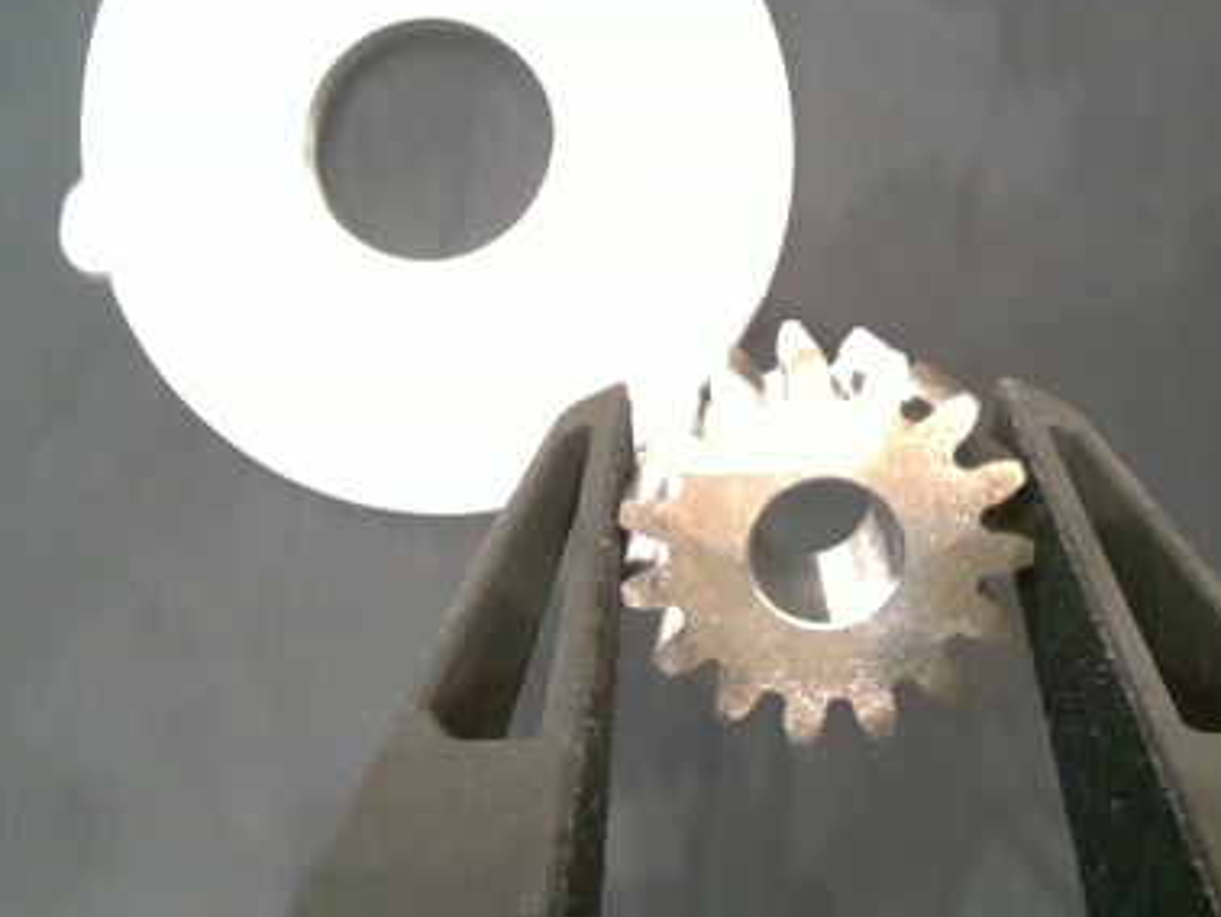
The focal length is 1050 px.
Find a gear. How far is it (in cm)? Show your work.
Position in the image: (822, 621)
Endpoints: (718, 681), (961, 392)
Span in pixels = √((961 - 718)² + (681 - 392)²) = 378 px
Physical span ≈ 3.7 cm
Distance from the camera = focal length · physical span / span in pixels = 1050 · 3.7 / 378 = 10.3 cm
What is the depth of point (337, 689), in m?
0.221
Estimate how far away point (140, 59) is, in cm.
20.2
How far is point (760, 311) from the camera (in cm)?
20.6
